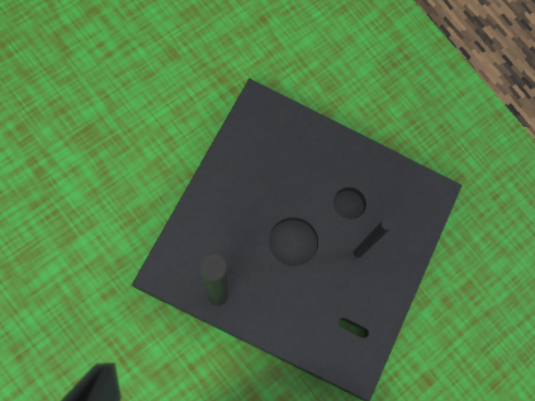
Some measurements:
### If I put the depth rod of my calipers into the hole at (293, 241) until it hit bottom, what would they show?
approximately 5 millimeters

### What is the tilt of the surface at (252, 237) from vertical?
approximately 90 deg

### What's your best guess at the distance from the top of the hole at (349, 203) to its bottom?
approximately 5 millimeters

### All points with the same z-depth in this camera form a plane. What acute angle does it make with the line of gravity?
approximately 73 deg

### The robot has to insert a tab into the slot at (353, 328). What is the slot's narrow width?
approximately 5 millimeters

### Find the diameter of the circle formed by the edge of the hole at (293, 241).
approximately 22 millimeters

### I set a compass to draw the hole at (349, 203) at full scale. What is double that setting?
approximately 15 millimeters

